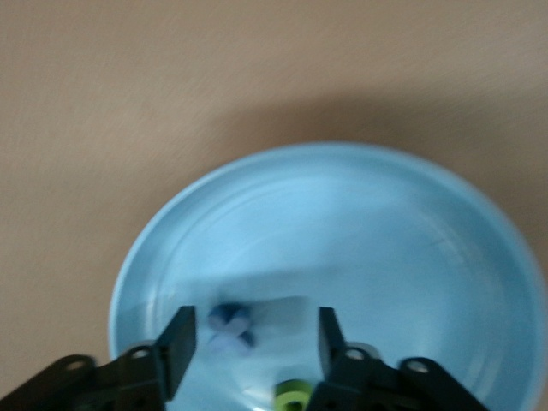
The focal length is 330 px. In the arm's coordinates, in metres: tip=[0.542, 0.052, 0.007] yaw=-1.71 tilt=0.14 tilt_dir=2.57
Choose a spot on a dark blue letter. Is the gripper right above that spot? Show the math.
Dark blue letter: at (229, 330)
Spot straight below the gripper: (258, 321)
Gap right in the image ≈ -0.014 m
Gap up in the image ≈ 0.000 m
Image right, in the arm's axes = (cos(yaw), sin(yaw)) = (cos(-1.71), sin(-1.71)) = (-0.139, -0.990)
Image up, in the arm's axes = (-sin(yaw), cos(yaw)) = (0.990, -0.139)
Move = gap right * image right + gap up * image up = -0.014 * (-0.139, -0.990) + 0.000 * (0.990, -0.139) = (0.002, 0.014) m
Target = tip + move = (0.542, 0.052) + (0.002, 0.014) = (0.544, 0.066) m
Distance to move = sqrt(0.002^2 + 0.014^2) = 0.014 m
Lined up (within 0.02 m)? 0.014 < 0.02, so yes
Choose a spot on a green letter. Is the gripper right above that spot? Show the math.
Green letter: at (293, 395)
Spot straight below the gripper: (258, 321)
Gap right in the image ≈ 0.018 m
Gap up in the image ≈ -0.041 m
Image right, in the arm's axes = (cos(yaw), sin(yaw)) = (cos(-1.71), sin(-1.71)) = (-0.139, -0.990)
Image up, in the arm's axes = (-sin(yaw), cos(yaw)) = (0.990, -0.139)
Move = gap right * image right + gap up * image up = 0.018 * (-0.139, -0.990) + (-0.041) * (0.990, -0.139) = (-0.043, -0.012) m
Target = tip + move = (0.542, 0.052) + (-0.043, -0.012) = (0.499, 0.040) m
Distance to move = sqrt((-0.043)^2 + (-0.012)^2) = 0.045 m
Lined up (within 0.02 m)? 0.045 >= 0.02, so no
